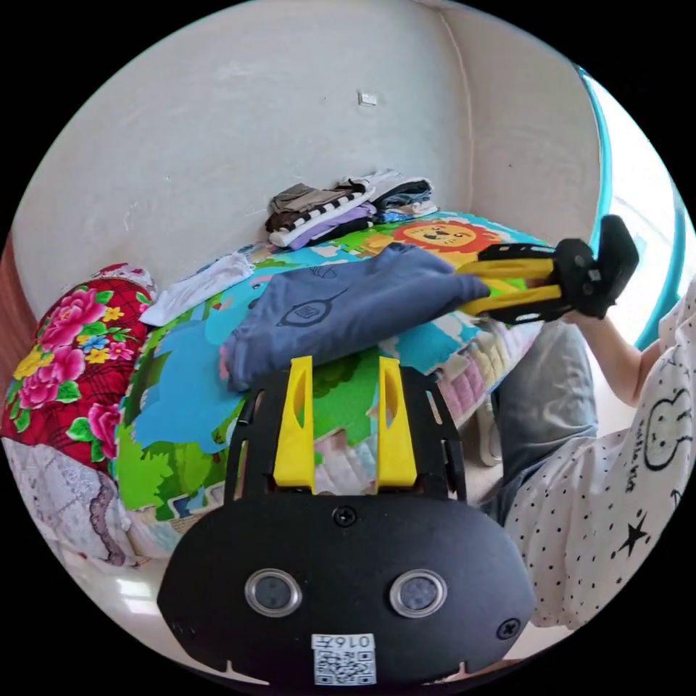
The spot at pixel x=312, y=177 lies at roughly 76 cm from the camera.
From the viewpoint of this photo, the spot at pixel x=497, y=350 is 30 cm away.
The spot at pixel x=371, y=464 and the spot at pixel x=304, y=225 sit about 75 cm from each other.
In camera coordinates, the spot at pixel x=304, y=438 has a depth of 7 cm.
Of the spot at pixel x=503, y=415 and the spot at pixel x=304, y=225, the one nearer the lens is the spot at pixel x=503, y=415.
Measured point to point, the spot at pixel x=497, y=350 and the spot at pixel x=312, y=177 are 106 cm apart.
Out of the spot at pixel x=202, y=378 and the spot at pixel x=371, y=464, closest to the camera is the spot at pixel x=371, y=464.
